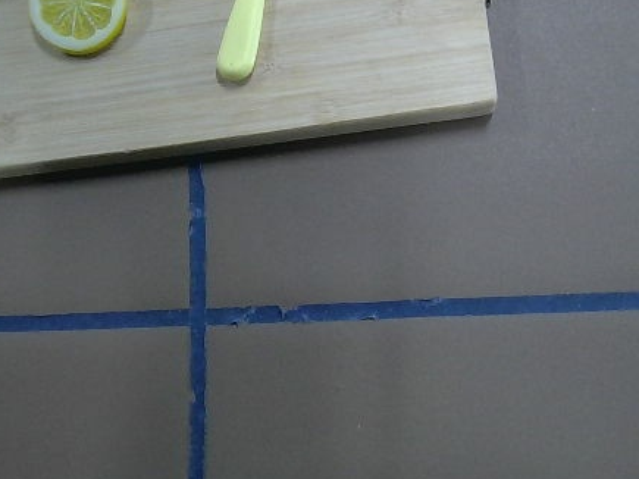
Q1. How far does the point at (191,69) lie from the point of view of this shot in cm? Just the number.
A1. 40.2

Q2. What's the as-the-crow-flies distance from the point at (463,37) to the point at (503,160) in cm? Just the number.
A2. 7.3

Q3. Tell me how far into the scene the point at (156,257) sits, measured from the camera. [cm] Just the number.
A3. 39.7

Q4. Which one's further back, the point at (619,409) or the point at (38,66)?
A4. point at (38,66)

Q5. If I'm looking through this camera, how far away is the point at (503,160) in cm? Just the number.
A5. 38.5

